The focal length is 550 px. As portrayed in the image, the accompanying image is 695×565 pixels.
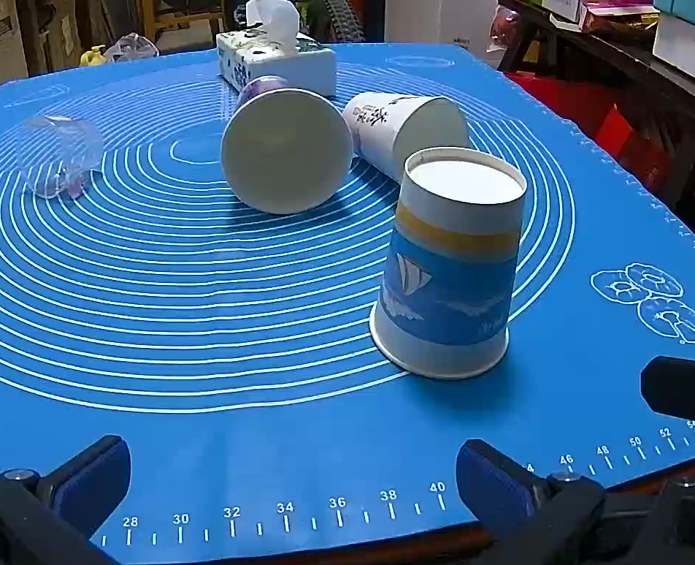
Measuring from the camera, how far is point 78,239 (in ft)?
1.03

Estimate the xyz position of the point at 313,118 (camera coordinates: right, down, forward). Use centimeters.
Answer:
(-1.9, -9.6, 30.9)

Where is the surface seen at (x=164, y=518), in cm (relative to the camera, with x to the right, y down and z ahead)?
(-6.4, 8.4, 17.4)

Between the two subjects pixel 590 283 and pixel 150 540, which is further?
pixel 590 283

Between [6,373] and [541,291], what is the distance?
11.10 inches

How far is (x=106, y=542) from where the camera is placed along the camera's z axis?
0.536 ft

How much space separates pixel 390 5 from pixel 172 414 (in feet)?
6.70

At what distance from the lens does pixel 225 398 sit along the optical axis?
222 millimetres

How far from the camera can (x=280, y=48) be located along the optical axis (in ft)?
1.59

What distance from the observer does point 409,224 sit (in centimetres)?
21.3

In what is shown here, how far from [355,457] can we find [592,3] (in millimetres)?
1098

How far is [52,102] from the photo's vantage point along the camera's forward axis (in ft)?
1.76

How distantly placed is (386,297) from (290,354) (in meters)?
0.05

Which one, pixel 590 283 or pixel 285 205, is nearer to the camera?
pixel 590 283

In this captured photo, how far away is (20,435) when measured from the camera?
0.20 m

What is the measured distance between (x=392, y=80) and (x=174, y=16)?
1896 mm

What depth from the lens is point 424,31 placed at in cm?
160.9

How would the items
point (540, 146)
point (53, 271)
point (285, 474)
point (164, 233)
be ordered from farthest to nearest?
point (540, 146) → point (164, 233) → point (53, 271) → point (285, 474)

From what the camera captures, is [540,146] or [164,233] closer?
[164,233]

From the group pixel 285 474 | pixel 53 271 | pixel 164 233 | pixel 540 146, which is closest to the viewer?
pixel 285 474

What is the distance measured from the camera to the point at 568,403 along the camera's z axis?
0.744 ft

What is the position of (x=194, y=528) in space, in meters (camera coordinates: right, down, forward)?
(-0.053, 0.086, 0.172)

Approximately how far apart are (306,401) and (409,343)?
0.165 feet
